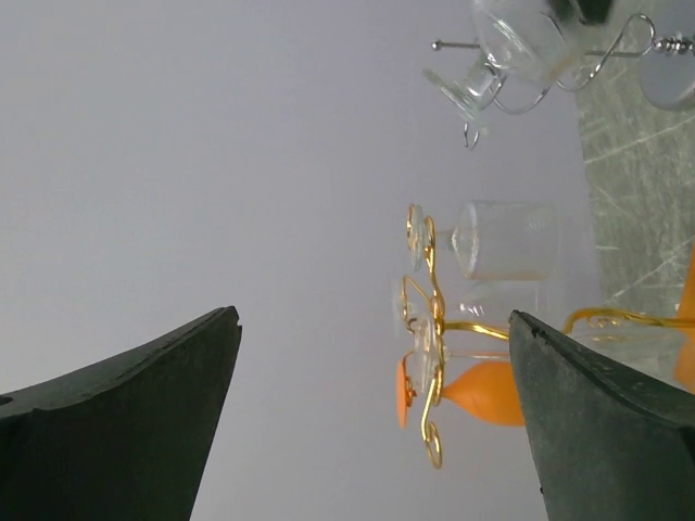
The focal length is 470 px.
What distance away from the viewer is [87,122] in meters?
0.745

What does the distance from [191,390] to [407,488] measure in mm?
619

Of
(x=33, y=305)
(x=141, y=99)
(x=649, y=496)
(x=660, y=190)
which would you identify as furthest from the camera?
(x=141, y=99)

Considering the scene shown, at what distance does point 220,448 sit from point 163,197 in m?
0.376

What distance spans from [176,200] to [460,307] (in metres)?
0.461

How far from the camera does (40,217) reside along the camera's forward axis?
715 mm

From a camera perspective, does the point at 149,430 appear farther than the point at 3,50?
No

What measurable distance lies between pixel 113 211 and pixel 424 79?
0.536 metres

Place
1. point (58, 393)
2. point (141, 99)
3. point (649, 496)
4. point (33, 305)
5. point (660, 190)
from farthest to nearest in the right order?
point (141, 99), point (33, 305), point (660, 190), point (58, 393), point (649, 496)

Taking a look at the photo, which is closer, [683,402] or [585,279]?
[683,402]

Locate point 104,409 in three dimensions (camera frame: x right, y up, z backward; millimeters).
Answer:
(-41, -26, -84)

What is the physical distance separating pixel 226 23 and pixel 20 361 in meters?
0.600

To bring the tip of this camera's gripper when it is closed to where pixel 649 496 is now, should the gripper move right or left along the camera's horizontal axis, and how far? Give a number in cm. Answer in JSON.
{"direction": "right", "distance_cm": 3.6}

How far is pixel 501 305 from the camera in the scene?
71.2 centimetres

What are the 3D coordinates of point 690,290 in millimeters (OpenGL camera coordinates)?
(384, -33, -488)

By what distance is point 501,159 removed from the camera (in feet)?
2.525

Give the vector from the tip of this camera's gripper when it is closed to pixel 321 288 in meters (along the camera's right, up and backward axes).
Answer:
(-0.044, -0.023, -0.564)

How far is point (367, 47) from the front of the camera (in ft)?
2.639

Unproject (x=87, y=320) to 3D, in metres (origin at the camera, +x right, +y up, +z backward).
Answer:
(-0.364, -0.085, -0.693)

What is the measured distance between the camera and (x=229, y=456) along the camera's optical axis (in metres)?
0.662

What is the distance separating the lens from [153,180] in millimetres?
734

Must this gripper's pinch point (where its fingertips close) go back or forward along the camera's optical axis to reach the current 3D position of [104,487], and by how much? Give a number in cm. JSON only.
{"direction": "back", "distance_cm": 6.5}

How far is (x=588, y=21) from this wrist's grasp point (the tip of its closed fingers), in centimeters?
19.8

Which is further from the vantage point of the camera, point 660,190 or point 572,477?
point 660,190

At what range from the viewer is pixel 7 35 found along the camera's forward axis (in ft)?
2.529

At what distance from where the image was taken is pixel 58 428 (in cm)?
7.3

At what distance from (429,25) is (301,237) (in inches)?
17.66
